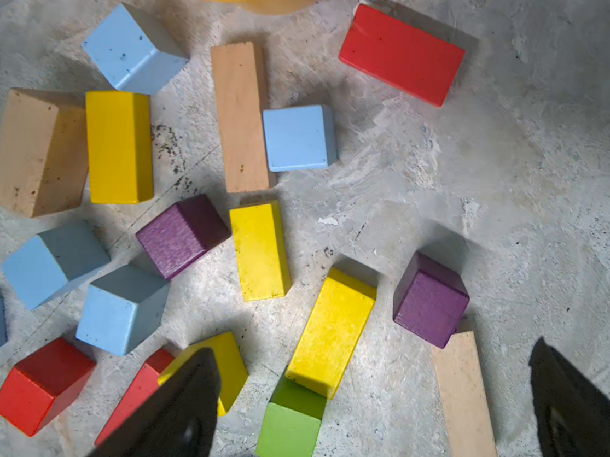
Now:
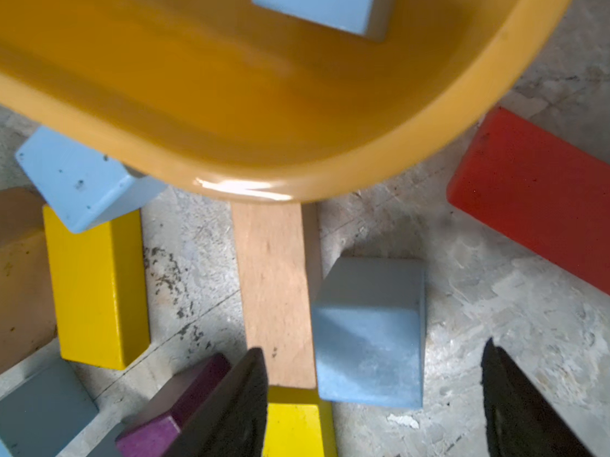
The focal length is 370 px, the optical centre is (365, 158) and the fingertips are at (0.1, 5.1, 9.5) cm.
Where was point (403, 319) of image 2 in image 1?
[318, 110]
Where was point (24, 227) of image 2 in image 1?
[74, 104]
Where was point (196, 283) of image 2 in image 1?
[187, 146]
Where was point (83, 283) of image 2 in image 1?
[112, 141]
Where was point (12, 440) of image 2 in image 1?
[57, 253]
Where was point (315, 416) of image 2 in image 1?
[269, 210]
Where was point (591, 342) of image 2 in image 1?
[430, 146]
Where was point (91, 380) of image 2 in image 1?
[106, 234]
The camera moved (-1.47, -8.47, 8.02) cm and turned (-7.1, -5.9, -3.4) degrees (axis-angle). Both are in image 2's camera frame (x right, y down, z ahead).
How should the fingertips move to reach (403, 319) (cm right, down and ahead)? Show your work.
Match in image 1: (318, 110)
Lens distortion: small
Without the rotation = (318, 110) rotated by (7.1, 5.9, 3.4) degrees = (360, 61)
Shift in y = 61 - 319 = -258 px
Pixels from centre = 61 - 158 = -97 px
Depth = (focal length * move down - pixels from centre * move ahead) / shift = (370 * (-8.47) - (-97) * 8.02) / (-258) = (-3133.9 - (-777.94)) / (-258) = -2355.96 / (-258) = 9.1 cm
Right of the camera ~ 0.9 cm
Down from the camera ~ 3.7 cm
Offset = (right, down, depth) - fingertips = (0.9, 3.7, 9.1) - (0.1, 5.1, 9.5) = (0.8, -1.4, -0.4) cm
If I closed now, would that point be between the fingertips? maybe
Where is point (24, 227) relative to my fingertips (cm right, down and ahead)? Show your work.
Match in image 1: (74, 104)
Lens distortion: small
Without the rotation = (74, 104) rotated by (7.1, 5.9, 3.4) degrees = (129, 46)
Shift in y = 46 - 227 = -181 px
Pixels from centre = 46 - 158 = -112 px
Depth = (focal length * move down - pixels from centre * move ahead) / shift = (370 * (-8.47) - (-112) * 8.02) / (-181) = (-3133.9 - (-898.24)) / (-181) = -2235.66 / (-181) = 12.4 cm
Right of the camera ~ -11.5 cm
Down from the camera ~ 2.1 cm
Offset = (right, down, depth) - fingertips = (-11.5, 2.1, 12.4) - (0.1, 5.1, 9.5) = (-11.6, -3.0, 2.9) cm
If I closed now, would that point be between the fingertips? no
